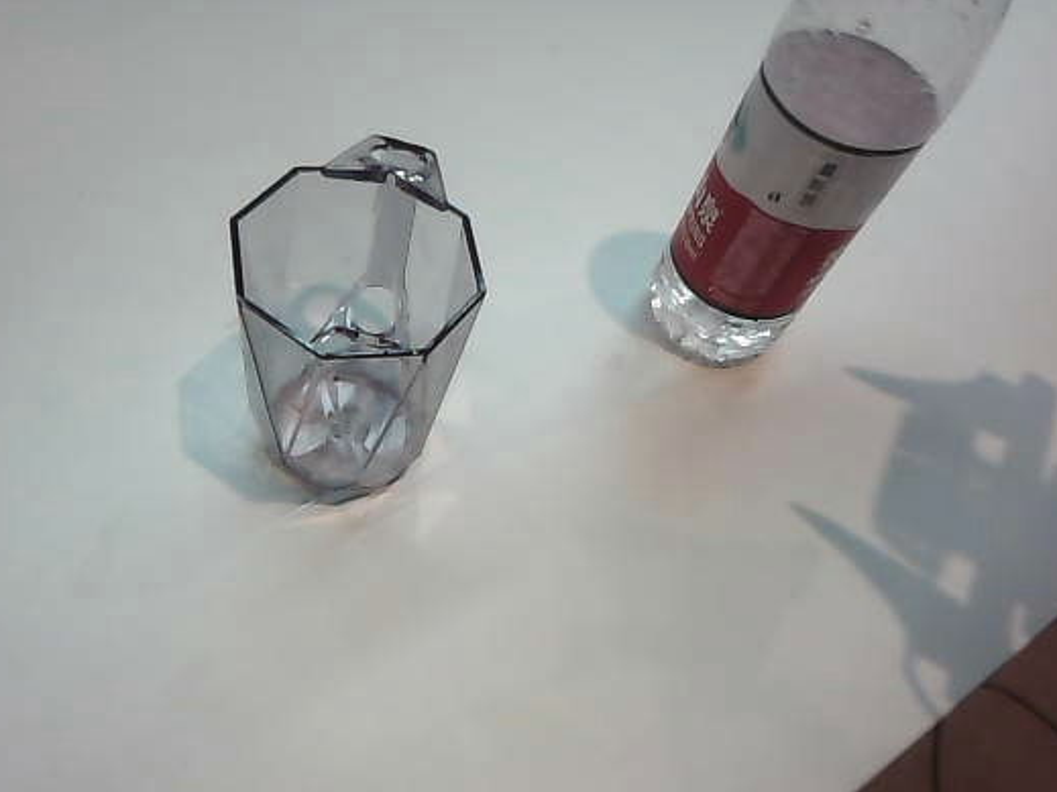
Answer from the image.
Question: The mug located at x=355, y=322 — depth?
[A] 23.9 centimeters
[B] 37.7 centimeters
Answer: [B] 37.7 centimeters

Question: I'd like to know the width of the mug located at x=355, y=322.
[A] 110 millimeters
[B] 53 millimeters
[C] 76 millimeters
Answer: [C] 76 millimeters

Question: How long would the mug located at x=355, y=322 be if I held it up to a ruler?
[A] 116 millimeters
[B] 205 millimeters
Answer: [A] 116 millimeters

